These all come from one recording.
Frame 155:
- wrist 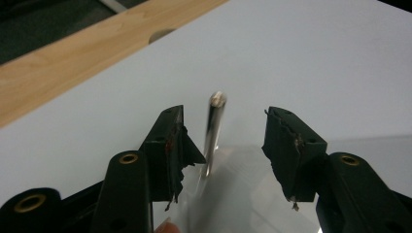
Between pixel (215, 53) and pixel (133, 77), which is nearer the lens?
pixel (133, 77)
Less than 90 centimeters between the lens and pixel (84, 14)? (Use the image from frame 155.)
no
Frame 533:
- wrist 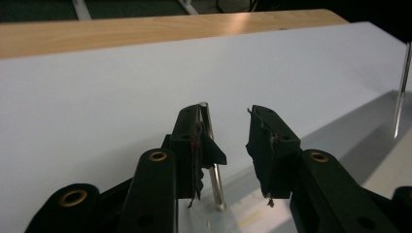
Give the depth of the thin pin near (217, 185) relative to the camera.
11.6 centimeters
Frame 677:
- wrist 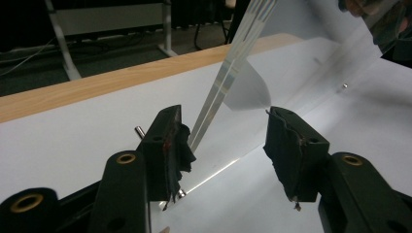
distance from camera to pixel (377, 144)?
24.9 centimeters
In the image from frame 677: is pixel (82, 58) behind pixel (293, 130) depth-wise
yes
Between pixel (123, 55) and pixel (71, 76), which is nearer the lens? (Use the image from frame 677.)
pixel (71, 76)
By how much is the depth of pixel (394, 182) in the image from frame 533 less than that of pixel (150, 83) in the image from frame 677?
11.0 centimeters
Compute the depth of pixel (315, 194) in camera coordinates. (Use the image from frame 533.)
5.8 centimeters
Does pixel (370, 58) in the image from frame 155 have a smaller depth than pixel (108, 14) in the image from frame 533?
yes
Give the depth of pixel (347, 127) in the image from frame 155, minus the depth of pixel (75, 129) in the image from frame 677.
-5.6 centimeters
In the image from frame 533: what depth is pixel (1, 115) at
14.6 centimeters
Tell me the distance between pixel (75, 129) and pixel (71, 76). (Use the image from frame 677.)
141.6 centimeters
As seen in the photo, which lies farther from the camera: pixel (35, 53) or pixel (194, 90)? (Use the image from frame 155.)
pixel (35, 53)
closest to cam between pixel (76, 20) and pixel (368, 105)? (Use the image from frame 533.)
pixel (368, 105)
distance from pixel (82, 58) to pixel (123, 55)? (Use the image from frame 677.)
30.6 centimeters
